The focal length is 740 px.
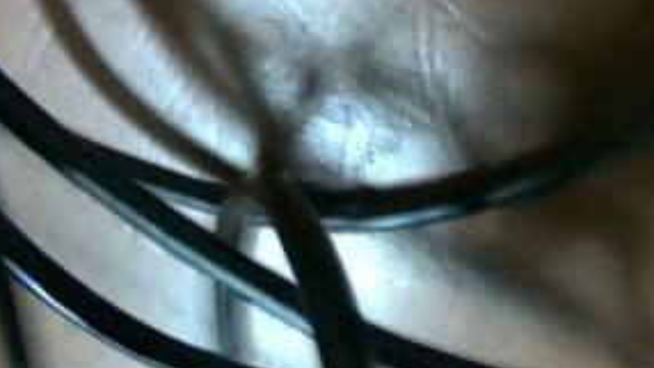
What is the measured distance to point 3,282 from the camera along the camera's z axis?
136 millimetres

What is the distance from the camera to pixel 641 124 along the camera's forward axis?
0.303 feet

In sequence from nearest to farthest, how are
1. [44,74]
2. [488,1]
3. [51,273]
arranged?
[488,1] < [44,74] < [51,273]

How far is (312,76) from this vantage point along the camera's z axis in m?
0.10

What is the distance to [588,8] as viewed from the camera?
0.09 metres

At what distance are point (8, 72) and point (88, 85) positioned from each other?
0.01 metres

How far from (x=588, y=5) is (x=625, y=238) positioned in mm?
33

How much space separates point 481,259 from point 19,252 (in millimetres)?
80

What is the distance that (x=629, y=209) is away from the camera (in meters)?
0.10

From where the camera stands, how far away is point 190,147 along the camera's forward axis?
0.11 meters

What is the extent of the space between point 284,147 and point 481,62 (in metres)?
0.03

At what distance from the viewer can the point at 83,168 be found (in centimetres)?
11.8

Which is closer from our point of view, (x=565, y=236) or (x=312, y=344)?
(x=565, y=236)

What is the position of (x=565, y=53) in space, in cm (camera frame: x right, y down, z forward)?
(2.9, -1.6, 9.1)

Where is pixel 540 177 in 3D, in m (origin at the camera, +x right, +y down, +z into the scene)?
(0.029, -0.001, 0.099)

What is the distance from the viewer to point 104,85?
110mm

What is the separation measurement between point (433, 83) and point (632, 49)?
25 mm

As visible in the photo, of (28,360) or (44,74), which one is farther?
(28,360)

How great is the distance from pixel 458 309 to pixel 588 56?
0.04 metres

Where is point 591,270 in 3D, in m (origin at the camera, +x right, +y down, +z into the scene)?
(0.038, 0.013, 0.104)

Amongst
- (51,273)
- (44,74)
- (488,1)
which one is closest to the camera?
(488,1)

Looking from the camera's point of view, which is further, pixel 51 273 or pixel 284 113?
pixel 51 273

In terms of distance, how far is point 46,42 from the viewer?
10.9 centimetres
